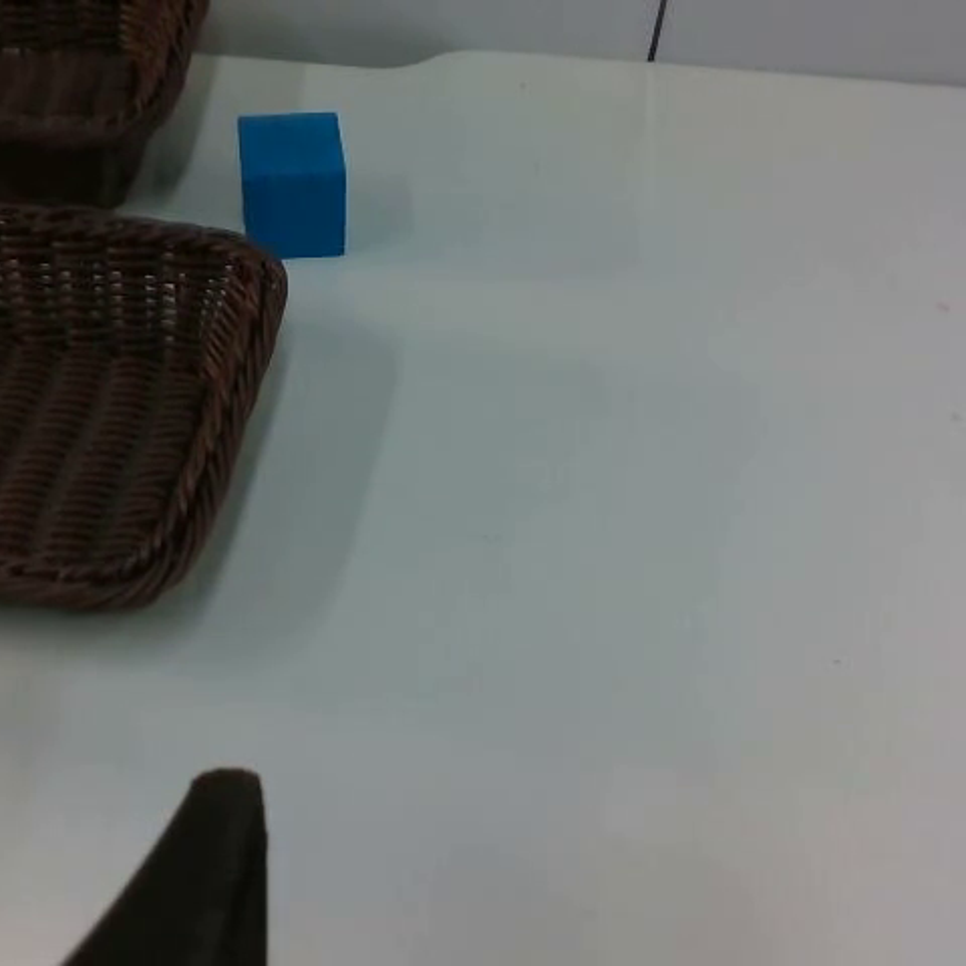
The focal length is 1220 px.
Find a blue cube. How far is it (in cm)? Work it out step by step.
Location: (292, 151)
Edges: (289, 116), (297, 256)
Size in the image = √((297 - 289)² + (256 - 116)²) = 140 px
Real size ≈ 6.6 cm
Depth = focal length · real size / size in the image = 1220 · 6.6 / 140 = 57.5 cm
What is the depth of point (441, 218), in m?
0.626
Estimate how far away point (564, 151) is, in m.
0.663
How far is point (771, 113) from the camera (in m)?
0.685
